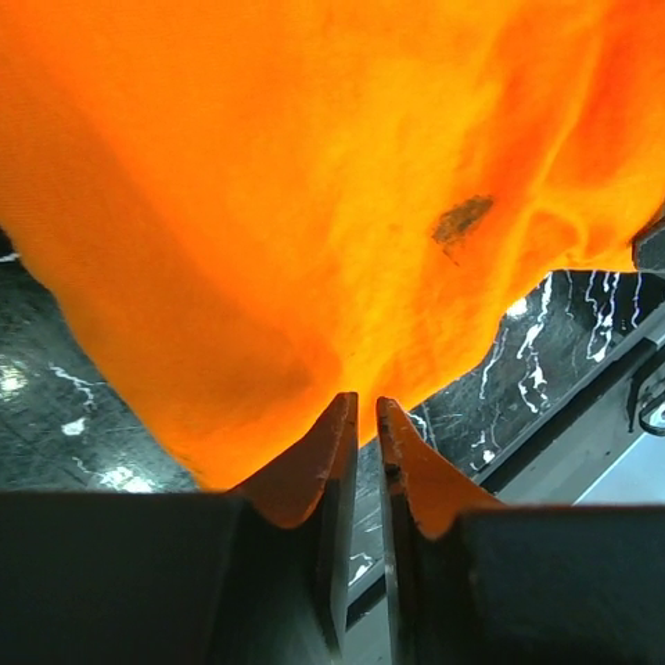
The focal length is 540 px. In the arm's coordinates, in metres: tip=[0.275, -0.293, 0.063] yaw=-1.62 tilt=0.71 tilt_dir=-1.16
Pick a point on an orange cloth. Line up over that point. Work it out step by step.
Orange cloth: at (277, 204)
Where the gripper would land: (321, 368)
Gap right in the picture ~ -0.010 m
Gap up in the picture ~ 0.052 m
Picture right, in the arm's axes = (cos(yaw), sin(yaw)) = (cos(-1.62), sin(-1.62)) = (-0.049, -0.999)
Picture up, in the arm's axes = (-sin(yaw), cos(yaw)) = (0.999, -0.049)
Move = gap right * picture right + gap up * picture up = -0.010 * (-0.049, -0.999) + 0.052 * (0.999, -0.049) = (0.052, 0.007) m
Goal = tip + move = (0.275, -0.293) + (0.052, 0.007) = (0.327, -0.286) m
Length of the move = sqrt(0.052**2 + 0.007**2) = 0.052 m
Already lined up (within 0.02 m)? 0.052 >= 0.02, so no
